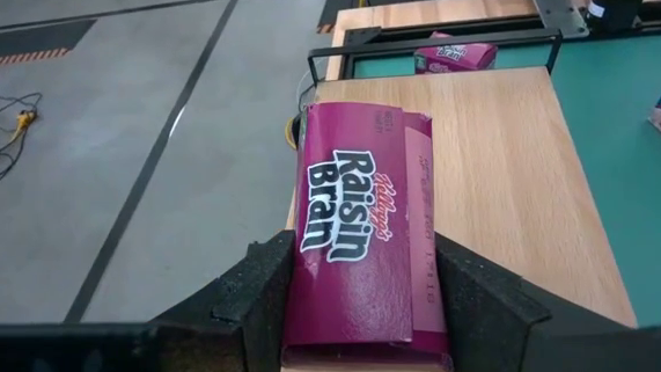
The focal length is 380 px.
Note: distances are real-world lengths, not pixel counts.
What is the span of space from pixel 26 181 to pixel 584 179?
8.487 ft

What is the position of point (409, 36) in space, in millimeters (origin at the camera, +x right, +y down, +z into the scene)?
(131, -248, 620)

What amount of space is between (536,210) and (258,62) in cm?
226.5

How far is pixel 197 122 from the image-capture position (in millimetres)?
2039

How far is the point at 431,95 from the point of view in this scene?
1.019ft

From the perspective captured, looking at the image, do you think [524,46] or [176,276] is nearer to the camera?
[524,46]

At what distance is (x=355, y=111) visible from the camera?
101 millimetres

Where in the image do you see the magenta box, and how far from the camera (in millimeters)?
[364,241], 84 millimeters

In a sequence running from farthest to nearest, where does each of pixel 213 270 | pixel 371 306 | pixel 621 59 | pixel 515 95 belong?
pixel 213 270, pixel 621 59, pixel 515 95, pixel 371 306

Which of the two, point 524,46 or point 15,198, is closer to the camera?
point 524,46

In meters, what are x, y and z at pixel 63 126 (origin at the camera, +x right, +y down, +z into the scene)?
(-1.662, -0.367, 2.279)

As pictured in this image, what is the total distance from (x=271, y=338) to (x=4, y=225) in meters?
2.44

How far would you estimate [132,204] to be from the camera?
1.76m

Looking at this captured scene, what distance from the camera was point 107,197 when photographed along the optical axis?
182.1 centimetres

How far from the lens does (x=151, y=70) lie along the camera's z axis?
2479 mm

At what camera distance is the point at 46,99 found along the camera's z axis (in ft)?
8.27

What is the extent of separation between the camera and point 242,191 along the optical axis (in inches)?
66.01

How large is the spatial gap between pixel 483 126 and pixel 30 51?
3945 mm
